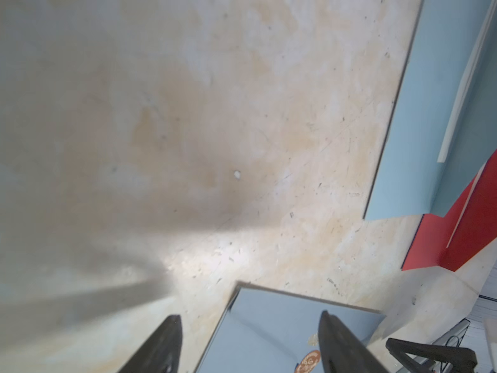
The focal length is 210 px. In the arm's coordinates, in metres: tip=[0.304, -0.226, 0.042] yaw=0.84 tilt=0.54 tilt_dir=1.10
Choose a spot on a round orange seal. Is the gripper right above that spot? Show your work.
Round orange seal: pixel (311, 359)
Where the gripper would land: (220, 282)
Error right in the image ~ 0.086 m
Error up in the image ~ -0.114 m
Image right, in the arm's axes = (cos(yaw), sin(yaw)) = (cos(0.84), sin(0.84)) = (0.667, 0.745)
Image up, in the arm's axes = (-sin(yaw), cos(yaw)) = (-0.745, 0.667)
Move = error right * image right + error up * image up = 0.086 * (0.667, 0.745) + (-0.114) * (-0.745, 0.667) = (0.142, -0.012) m
New position = tip + move = (0.304, -0.226) + (0.142, -0.012) = (0.446, -0.238) m
Distance to move = sqrt(0.142**2 + (-0.012)**2) = 0.143 m
Lined up (within 0.02 m)? 0.143 >= 0.02, so no
